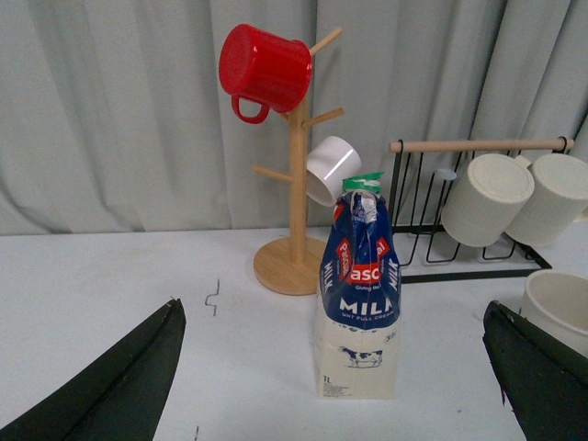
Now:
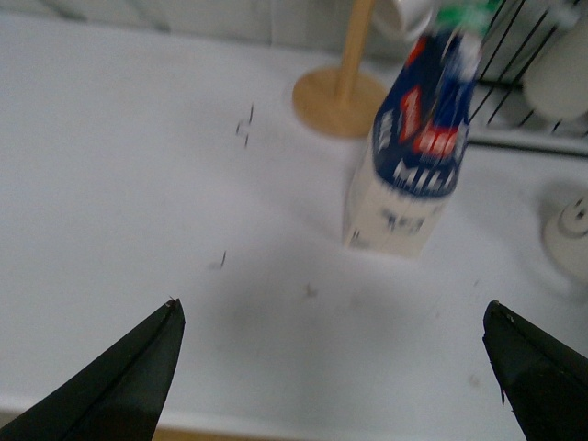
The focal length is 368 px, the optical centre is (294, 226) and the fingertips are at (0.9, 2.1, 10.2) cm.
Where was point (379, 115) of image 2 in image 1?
[322, 266]
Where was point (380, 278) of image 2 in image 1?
[361, 426]
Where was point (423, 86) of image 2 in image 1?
[348, 236]
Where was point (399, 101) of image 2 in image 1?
[335, 252]
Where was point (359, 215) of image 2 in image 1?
[323, 360]
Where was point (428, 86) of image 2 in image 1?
[351, 236]
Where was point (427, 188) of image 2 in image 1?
[372, 319]
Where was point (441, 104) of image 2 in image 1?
[357, 246]
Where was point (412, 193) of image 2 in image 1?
[360, 327]
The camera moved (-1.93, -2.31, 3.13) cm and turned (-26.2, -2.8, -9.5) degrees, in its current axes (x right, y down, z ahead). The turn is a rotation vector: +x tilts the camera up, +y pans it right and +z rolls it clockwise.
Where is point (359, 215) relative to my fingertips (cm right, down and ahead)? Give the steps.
In image 1: (323, 360)
Lens distortion: small
Corrected for the turn = (323, 360) rotated by (26.2, 2.8, 9.5) degrees = (332, 191)
Shift in x = 332 - 359 = -27 px
Pixels from centre = 332 - 294 = 38 px
Depth = (focal length × move right - pixels from centre × move ahead) / shift = (368 × (-1.93) - 38 × 3.13) / (-27) = (-710.24 - 118.94) / (-27) = -829.18 / (-27) = 30.7 cm
Right of the camera = (x - centre x) × depth / focal length = (359 - 294) × 30.7 / 368 = 5.4 cm
Down from the camera = (y - centre y) × depth / focal length = (215 - 226) × 30.7 / 368 = -0.9 cm
Offset = (right, down, depth) - fingertips = (5.4, -0.9, 30.7) - (0.9, 2.1, 10.2) = (4.5, -3.0, 20.5) cm
Is that point where the fingertips would close? no
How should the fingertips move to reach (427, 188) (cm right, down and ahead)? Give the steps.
In image 1: (372, 319)
Lens distortion: small
Corrected for the turn = (372, 319) rotated by (26.2, 2.8, 9.5) degrees = (387, 162)
Shift in x = 387 - 427 = -40 px
Pixels from centre = 387 - 294 = 93 px
Depth = (focal length × move right - pixels from centre × move ahead) / shift = (368 × (-1.93) - 93 × 3.13) / (-40) = (-710.24 - 291.09) / (-40) = -1001.33 / (-40) = 25.0 cm
Right of the camera = (x - centre x) × depth / focal length = (427 - 294) × 25.0 / 368 = 9.0 cm
Down from the camera = (y - centre y) × depth / focal length = (188 - 226) × 25.0 / 368 = -2.6 cm
Offset = (right, down, depth) - fingertips = (9.0, -2.6, 25.0) - (0.9, 2.1, 10.2) = (8.1, -4.7, 14.8) cm
Is that point where the fingertips would close? no
